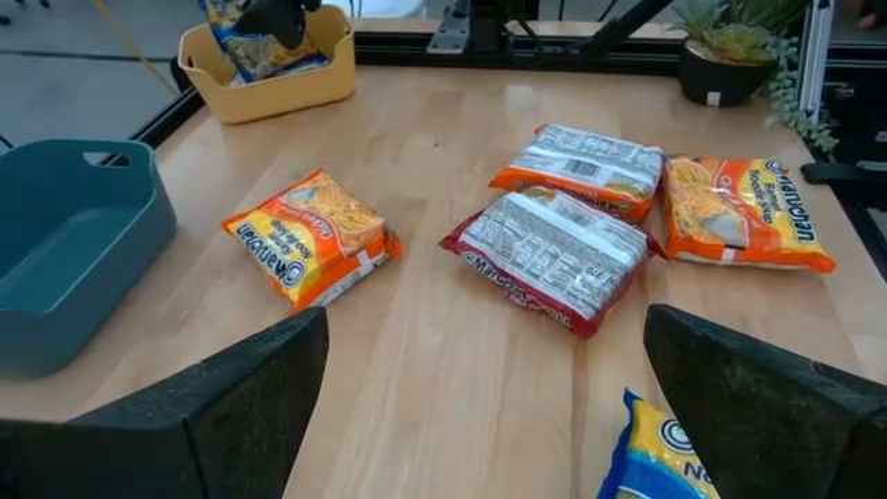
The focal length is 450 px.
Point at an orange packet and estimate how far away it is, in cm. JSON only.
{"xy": [604, 168], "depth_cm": 39.5}
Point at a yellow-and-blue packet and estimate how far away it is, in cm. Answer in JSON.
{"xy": [657, 471], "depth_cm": 22.2}
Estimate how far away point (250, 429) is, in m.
0.07
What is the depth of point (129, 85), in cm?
259.4
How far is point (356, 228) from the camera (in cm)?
36.4
